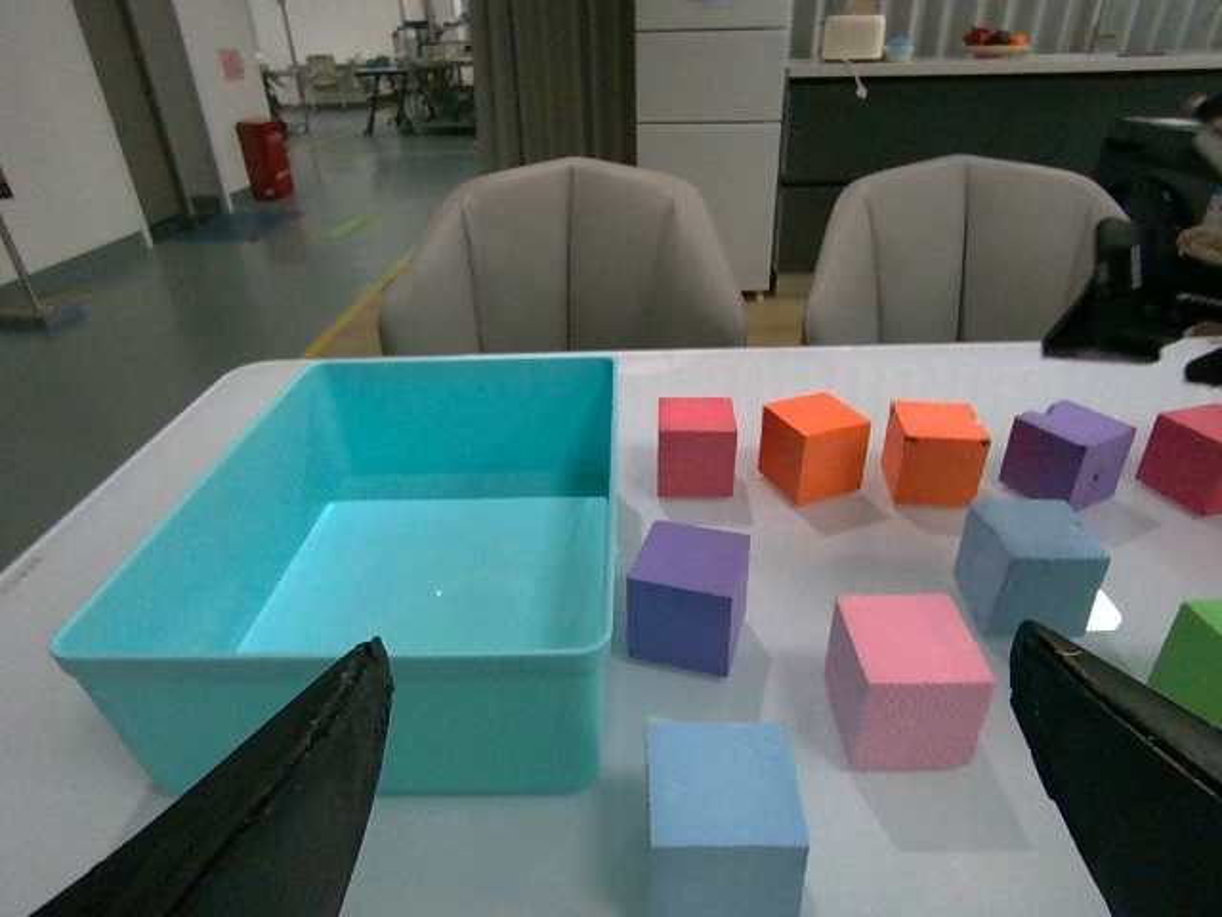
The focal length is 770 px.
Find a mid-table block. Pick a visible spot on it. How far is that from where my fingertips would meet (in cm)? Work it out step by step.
Where the fingertips would meet: at (676, 630), depth ≈ 10.2 cm
Mid-table block: at (1030, 558), depth ≈ 42.3 cm
Forward = object depth - fingertip depth = 42.3 - 10.2 = 32.1 cm
Right of the fingertips ≈ 22.6 cm
Down from the fingertips ≈ 2.8 cm
Total distance = √(forward² + right² + down²) = √(32.1² + 22.6² + 2.8²) = 39.4 cm
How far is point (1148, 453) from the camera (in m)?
0.592
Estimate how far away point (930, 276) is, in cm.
103.9
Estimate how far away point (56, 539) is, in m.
0.590
